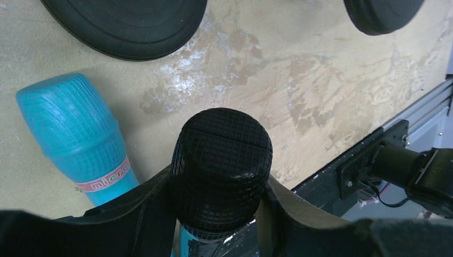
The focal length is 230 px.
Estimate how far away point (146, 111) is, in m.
0.19
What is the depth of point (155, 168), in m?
0.21
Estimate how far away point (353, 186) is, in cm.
38.3
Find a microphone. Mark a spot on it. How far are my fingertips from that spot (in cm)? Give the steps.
Where the fingertips would meet: at (217, 168), depth: about 14.8 cm
Microphone: at (222, 153), depth: about 9.2 cm
Forward = object depth - fingertip depth = 9.2 - 14.8 = -5.6 cm
Right of the fingertips: about 0.5 cm
Down from the fingertips: about -1.5 cm
Straight-line distance = sqrt(forward^2 + right^2 + down^2) = sqrt((-5.6)^2 + 0.5^2 + (-1.5)^2) = 5.8 cm
